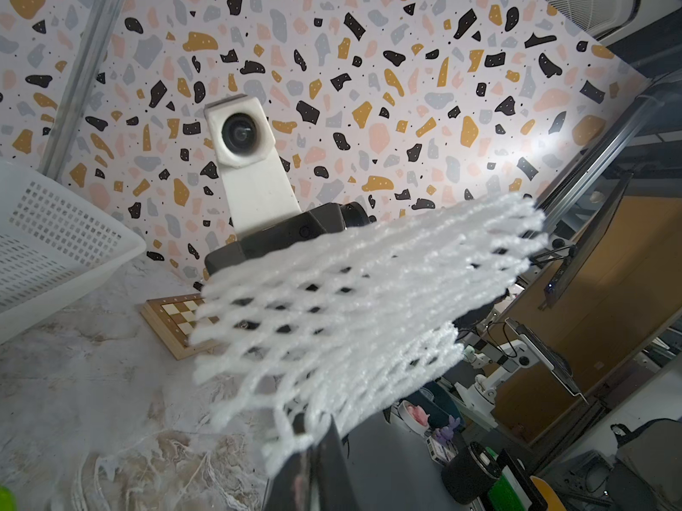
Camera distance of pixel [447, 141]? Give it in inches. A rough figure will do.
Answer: Looks like 28 inches.
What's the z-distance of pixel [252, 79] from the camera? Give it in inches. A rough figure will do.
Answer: 26 inches.
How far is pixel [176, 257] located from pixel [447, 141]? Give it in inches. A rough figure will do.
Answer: 28 inches
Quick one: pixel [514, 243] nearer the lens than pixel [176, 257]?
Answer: yes
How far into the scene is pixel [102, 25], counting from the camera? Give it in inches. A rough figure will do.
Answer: Looks like 23 inches.
